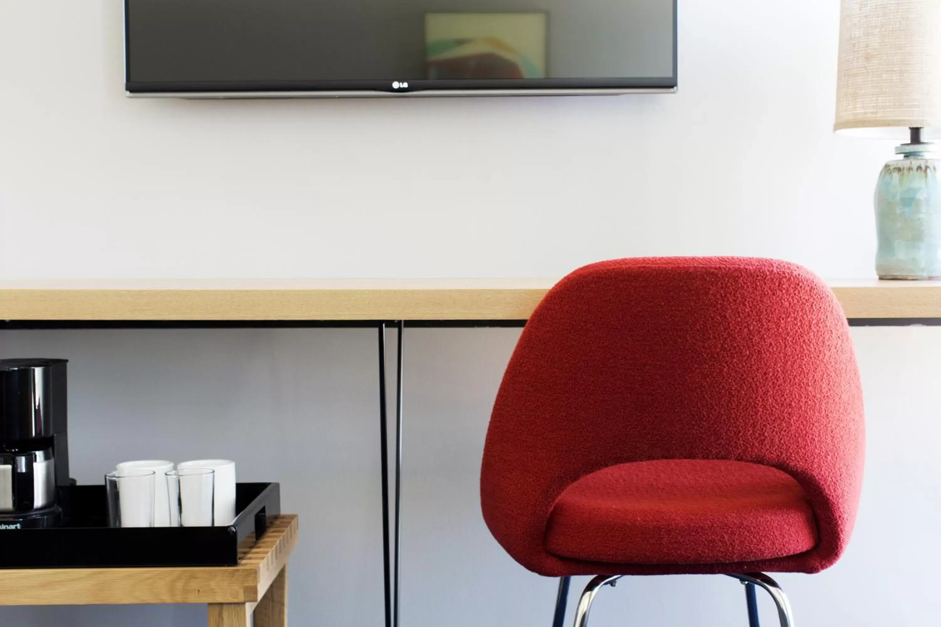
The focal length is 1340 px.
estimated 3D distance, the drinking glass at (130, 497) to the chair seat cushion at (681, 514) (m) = 0.9
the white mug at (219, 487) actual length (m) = 0.1
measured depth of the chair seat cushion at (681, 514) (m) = 1.9
